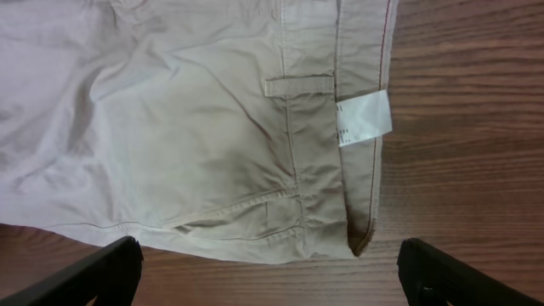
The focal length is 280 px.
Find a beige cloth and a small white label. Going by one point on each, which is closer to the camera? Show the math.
Beige cloth: pixel (168, 141), depth ≈ 27.4 cm
Small white label: pixel (363, 113), depth ≈ 22.6 cm
Compare the depths: 22.6 < 27.4
Closer to the camera: small white label
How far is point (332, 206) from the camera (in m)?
0.237
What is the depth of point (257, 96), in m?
0.240
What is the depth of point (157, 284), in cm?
34.6
